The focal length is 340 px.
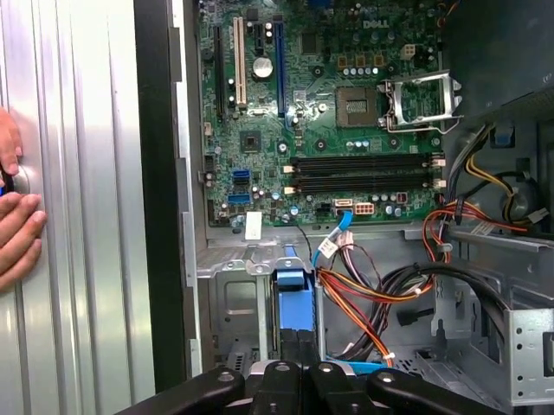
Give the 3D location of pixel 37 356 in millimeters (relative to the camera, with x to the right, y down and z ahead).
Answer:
(-264, 160, 373)

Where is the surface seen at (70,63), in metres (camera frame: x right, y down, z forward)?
(-0.222, -0.160, 0.364)

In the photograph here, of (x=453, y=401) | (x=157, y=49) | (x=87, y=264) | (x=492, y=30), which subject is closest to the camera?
(x=453, y=401)

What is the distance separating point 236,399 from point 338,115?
11.91 inches

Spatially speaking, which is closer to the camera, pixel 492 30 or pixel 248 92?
pixel 492 30

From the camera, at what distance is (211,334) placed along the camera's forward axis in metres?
0.365

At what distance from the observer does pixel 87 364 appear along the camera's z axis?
1.230 ft

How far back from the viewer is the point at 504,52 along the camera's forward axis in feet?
0.863

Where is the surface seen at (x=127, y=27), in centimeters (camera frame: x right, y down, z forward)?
(-16.0, -19.8, 36.3)

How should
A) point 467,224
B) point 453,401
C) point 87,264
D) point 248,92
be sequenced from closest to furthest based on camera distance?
point 453,401
point 467,224
point 248,92
point 87,264

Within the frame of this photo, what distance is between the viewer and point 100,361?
1.233 feet

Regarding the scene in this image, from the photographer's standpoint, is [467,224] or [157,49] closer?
[157,49]

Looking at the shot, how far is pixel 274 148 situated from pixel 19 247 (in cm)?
28.3

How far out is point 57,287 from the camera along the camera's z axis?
1.222 feet

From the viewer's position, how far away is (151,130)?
0.194m

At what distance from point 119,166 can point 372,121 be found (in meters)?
0.272

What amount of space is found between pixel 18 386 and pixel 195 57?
403 millimetres

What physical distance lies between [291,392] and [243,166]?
277 mm

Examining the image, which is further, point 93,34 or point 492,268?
point 93,34

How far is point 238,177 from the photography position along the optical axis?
13.61 inches

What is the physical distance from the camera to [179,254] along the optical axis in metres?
0.198

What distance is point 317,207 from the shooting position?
348 millimetres

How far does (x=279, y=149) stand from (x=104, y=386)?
32.4 cm
